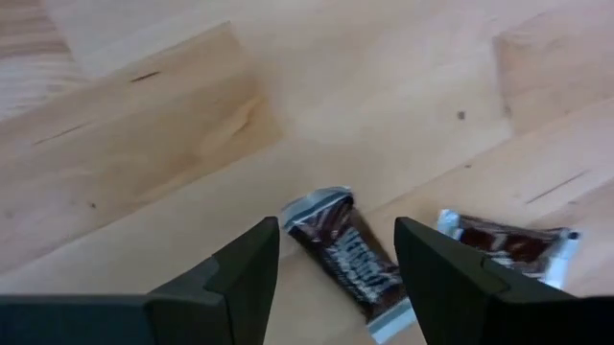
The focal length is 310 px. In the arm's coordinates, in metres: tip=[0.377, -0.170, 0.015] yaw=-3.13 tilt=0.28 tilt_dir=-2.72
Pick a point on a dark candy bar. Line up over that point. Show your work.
Dark candy bar: pixel (350, 260)
Spot straight below the gripper: (329, 219)
Offset right in the image ≈ 0.008 m
Offset up in the image ≈ -0.017 m
Image right, in the arm's axes = (cos(yaw), sin(yaw)) = (cos(-3.13), sin(-3.13)) = (-1.000, -0.012)
Image up, in the arm's axes = (-sin(yaw), cos(yaw)) = (0.012, -1.000)
Move = offset right * image right + offset up * image up = 0.008 * (-1.000, -0.012) + (-0.017) * (0.012, -1.000) = (-0.008, 0.017) m
Goal = tip + move = (0.377, -0.170) + (-0.008, 0.017) = (0.369, -0.153) m
Distance to move = sqrt((-0.008)^2 + 0.017^2) = 0.019 m
Lined up before moving (within 0.02 m)? 0.019 < 0.02, so yes
